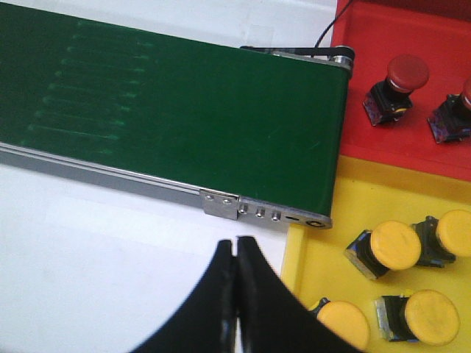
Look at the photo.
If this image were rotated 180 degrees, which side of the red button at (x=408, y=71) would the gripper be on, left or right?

right

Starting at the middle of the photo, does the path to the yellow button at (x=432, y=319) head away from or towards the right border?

towards

